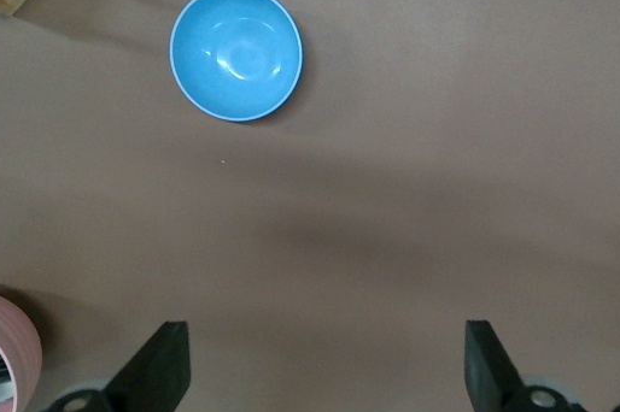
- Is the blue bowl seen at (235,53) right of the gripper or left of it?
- Left.
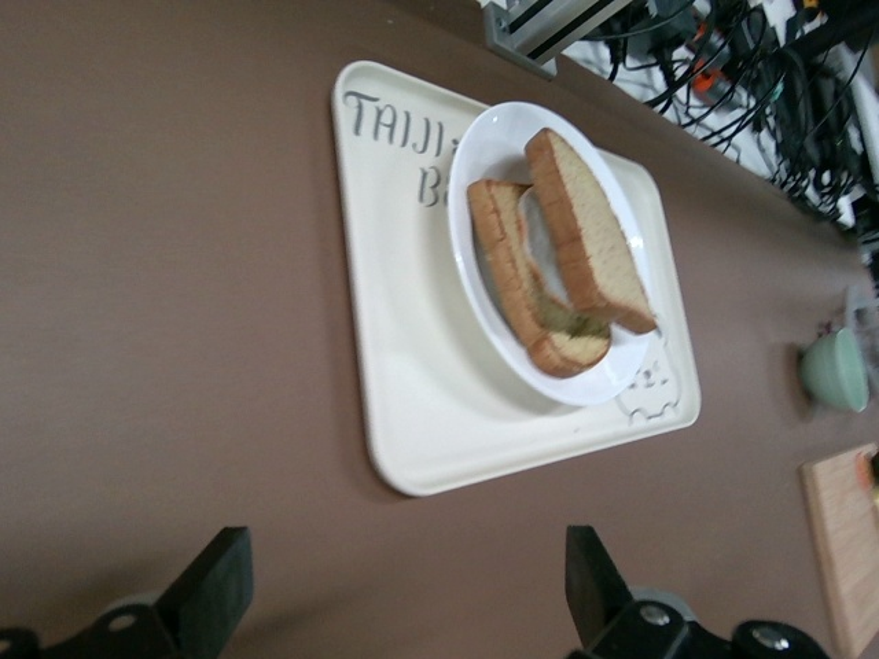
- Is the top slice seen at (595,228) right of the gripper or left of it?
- Right.
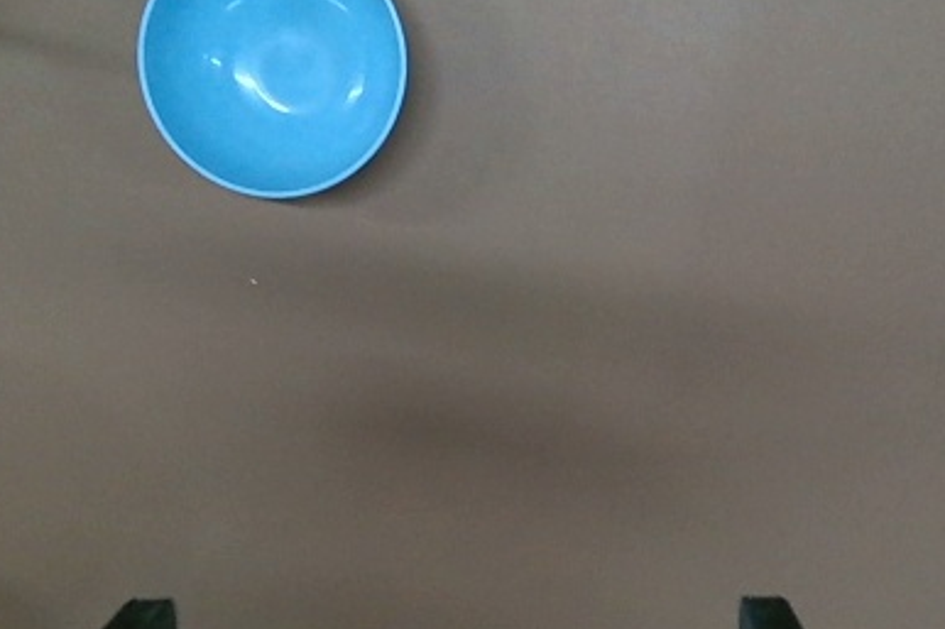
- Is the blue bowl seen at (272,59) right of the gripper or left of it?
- Left.
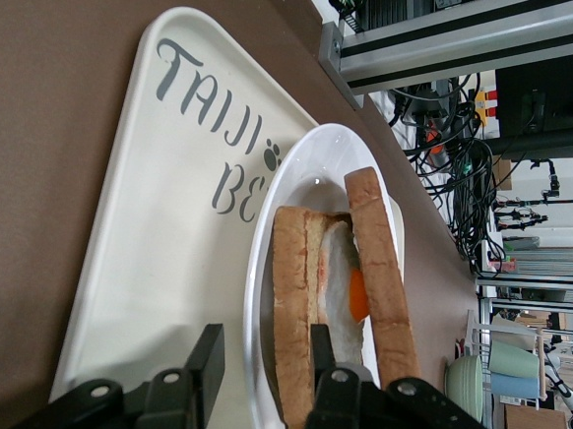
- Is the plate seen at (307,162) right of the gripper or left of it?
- Right.
